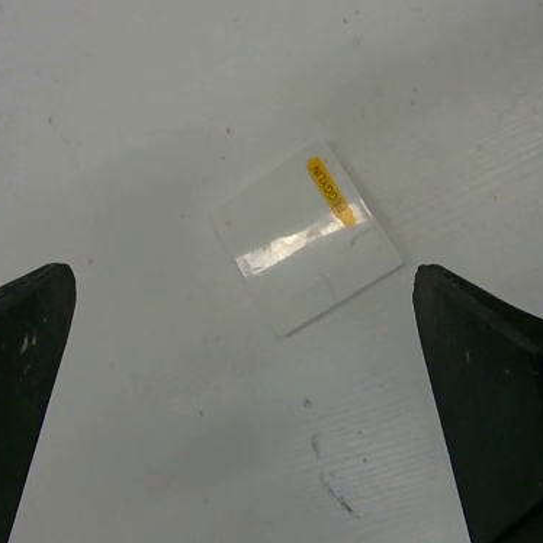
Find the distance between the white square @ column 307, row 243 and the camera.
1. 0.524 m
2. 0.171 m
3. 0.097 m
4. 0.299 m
4

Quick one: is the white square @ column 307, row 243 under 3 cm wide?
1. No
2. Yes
1

